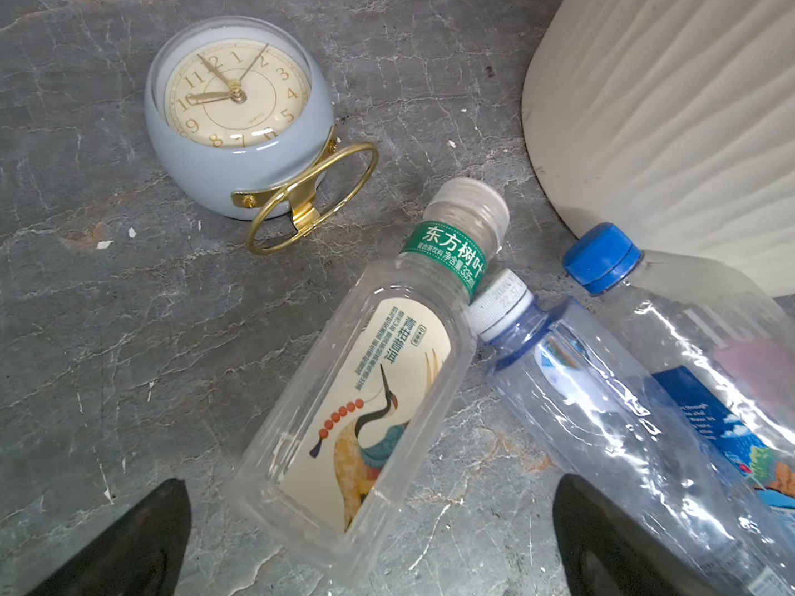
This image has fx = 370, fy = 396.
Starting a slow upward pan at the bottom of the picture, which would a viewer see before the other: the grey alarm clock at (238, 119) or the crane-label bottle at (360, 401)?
the crane-label bottle
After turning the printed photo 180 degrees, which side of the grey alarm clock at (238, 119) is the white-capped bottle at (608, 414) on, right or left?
left
